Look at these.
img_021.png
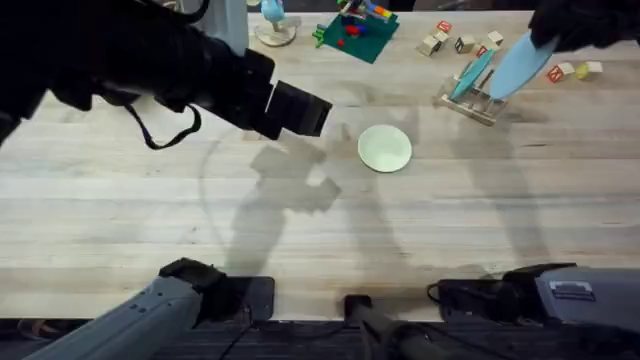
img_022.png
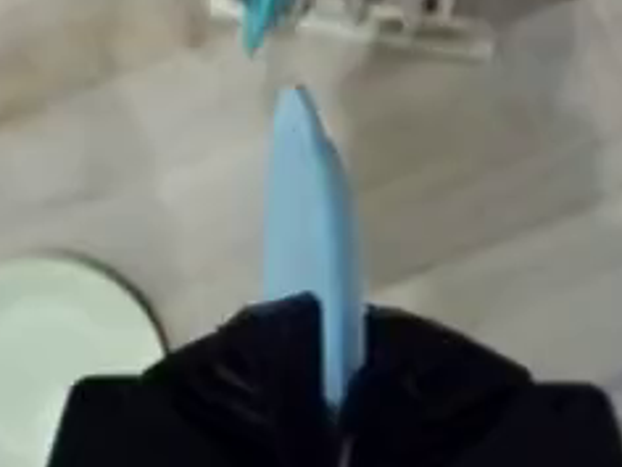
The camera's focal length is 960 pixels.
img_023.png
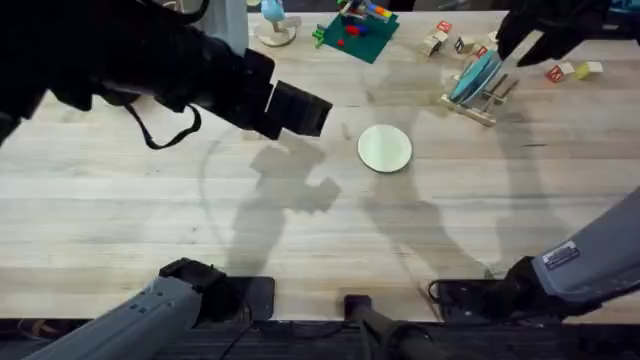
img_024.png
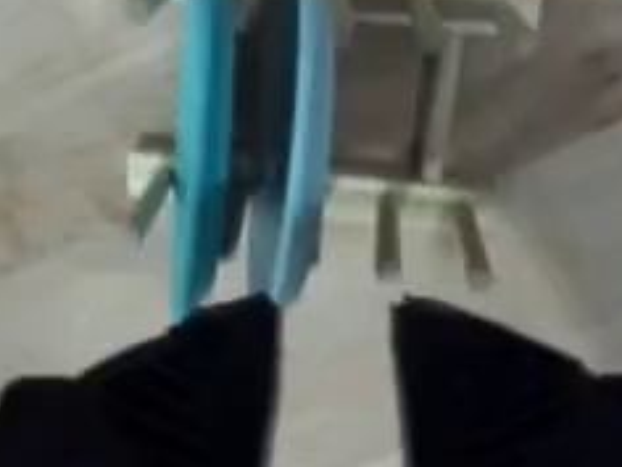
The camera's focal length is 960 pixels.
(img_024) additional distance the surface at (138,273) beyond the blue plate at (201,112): 5.5 inches
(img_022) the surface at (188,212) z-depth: 17.8 inches
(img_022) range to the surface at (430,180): 17.5 inches
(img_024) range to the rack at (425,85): 12.7 inches
